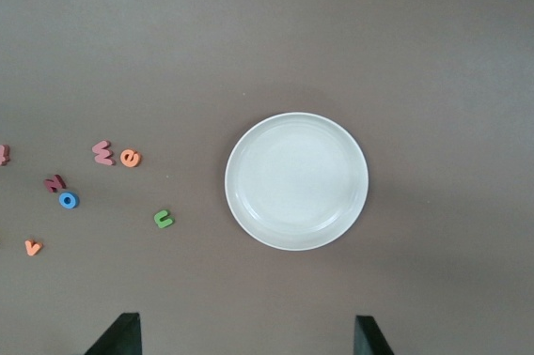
Right or left: which way to slide the gripper toward the beige plate at (296, 181)? Answer in a sentence. In this image, the beige plate at (296, 181) sits on the gripper's right.
Estimate how much forward motion is left before the fingertips come level with the beige plate at (296, 181). Answer in a sentence. In the gripper's forward direction, the gap from the tips to the beige plate at (296, 181) measures 0.366 m.
